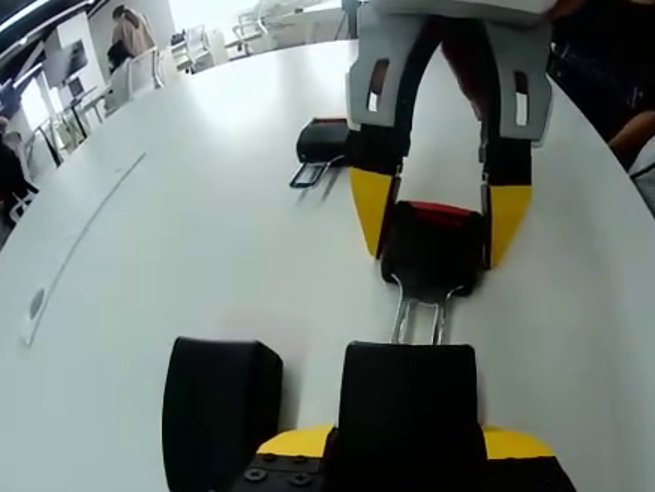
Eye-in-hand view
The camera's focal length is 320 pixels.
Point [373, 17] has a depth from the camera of 12.4 cm.
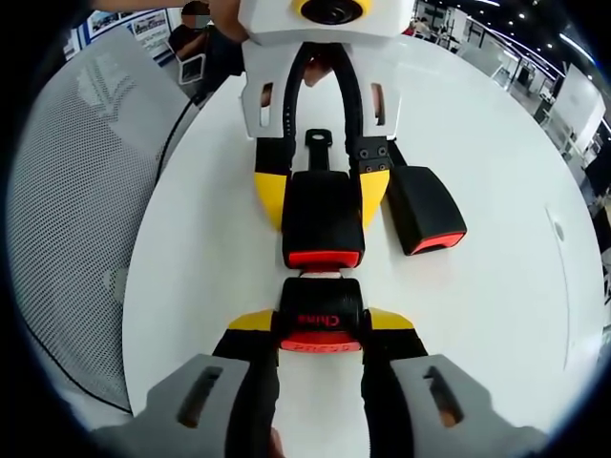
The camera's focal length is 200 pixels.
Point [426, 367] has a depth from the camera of 4.9 cm.
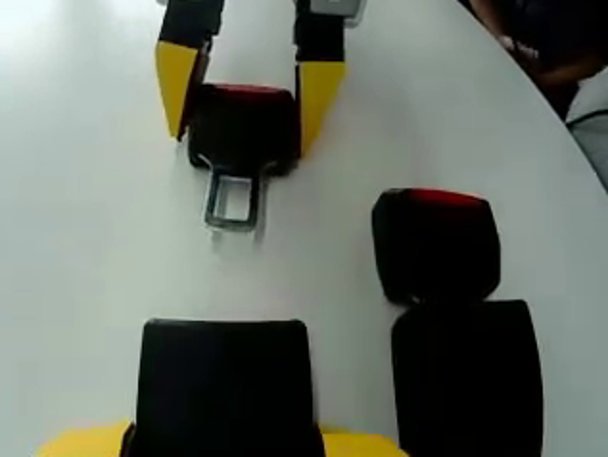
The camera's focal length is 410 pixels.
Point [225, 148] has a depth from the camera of 17.8 cm.
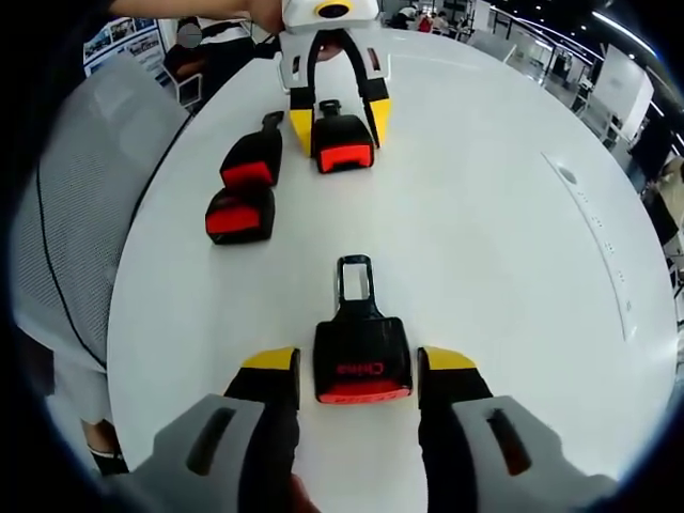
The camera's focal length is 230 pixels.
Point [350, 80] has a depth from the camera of 32.6 cm.
